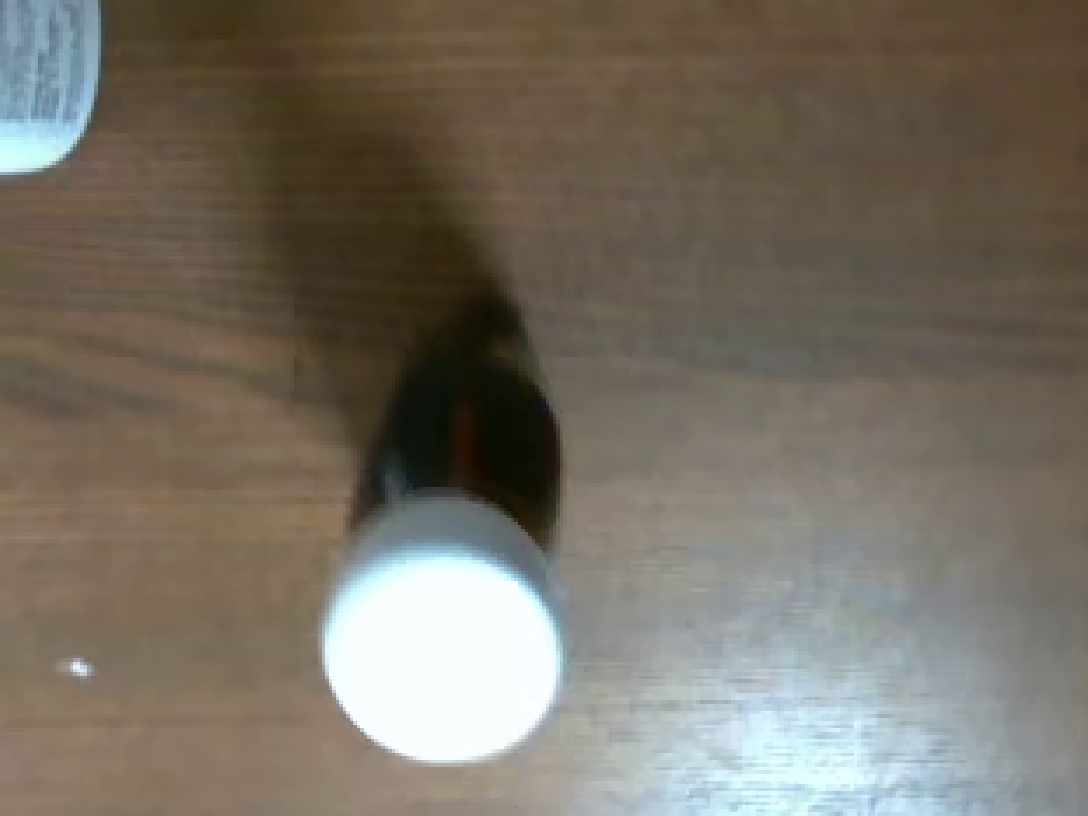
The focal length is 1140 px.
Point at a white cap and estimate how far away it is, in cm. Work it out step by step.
Position in the image: (442, 632)
Edges: (442, 495), (442, 761)
Size in the image = 761 − 495 = 266 px
Real size ≈ 3.3 cm
Distance = focal length × real size ÷ size in the image = 1140 × 3.3 ÷ 266 = 14.1 cm
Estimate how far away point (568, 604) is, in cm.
26.0
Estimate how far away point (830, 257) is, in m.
0.24
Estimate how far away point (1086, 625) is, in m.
0.27
